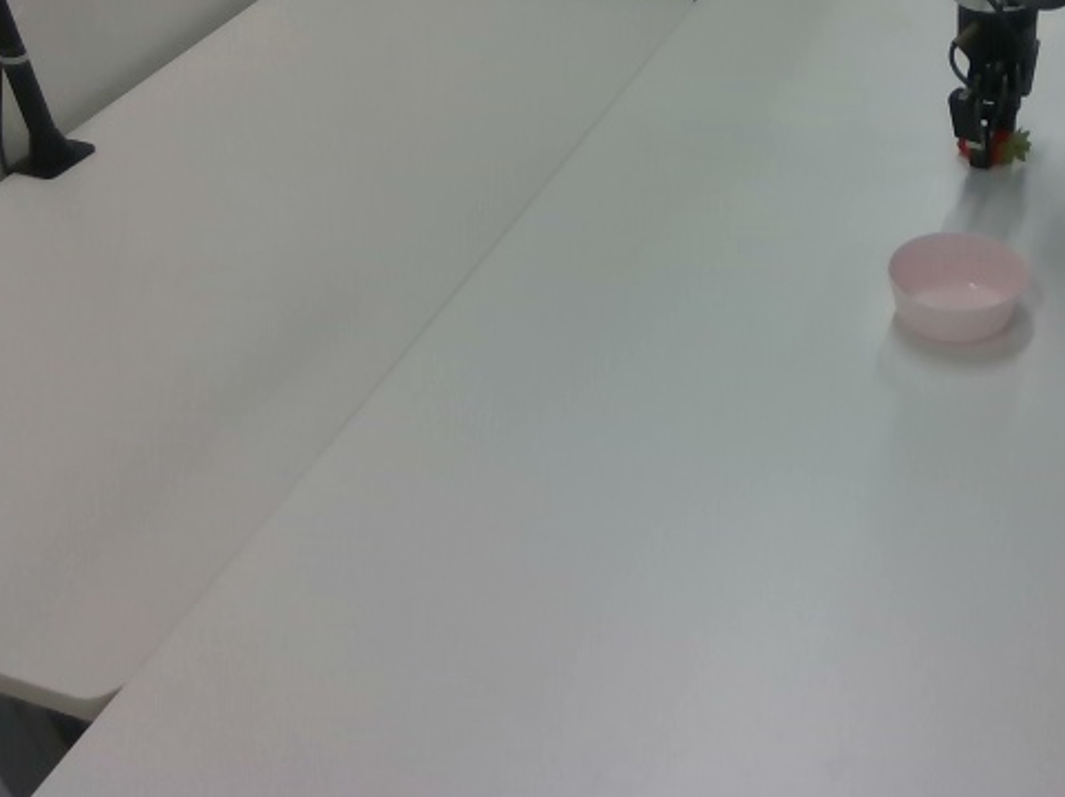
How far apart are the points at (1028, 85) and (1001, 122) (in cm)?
4.6
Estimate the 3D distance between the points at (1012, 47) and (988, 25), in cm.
3.4
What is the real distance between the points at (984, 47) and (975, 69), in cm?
2.7
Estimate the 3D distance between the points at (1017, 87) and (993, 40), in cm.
9.1
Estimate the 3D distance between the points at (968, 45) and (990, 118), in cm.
8.1
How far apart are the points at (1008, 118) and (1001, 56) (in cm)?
11.9
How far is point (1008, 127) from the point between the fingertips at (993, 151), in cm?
3.0
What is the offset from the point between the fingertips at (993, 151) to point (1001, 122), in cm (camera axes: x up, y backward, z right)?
3.0, -0.3, 1.0
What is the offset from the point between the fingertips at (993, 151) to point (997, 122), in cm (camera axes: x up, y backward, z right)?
3.1, -0.7, 0.6
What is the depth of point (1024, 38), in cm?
127.4
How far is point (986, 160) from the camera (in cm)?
136.2
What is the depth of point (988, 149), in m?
1.353
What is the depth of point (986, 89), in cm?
130.5
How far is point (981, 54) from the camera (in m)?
1.284
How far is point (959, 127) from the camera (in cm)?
132.6
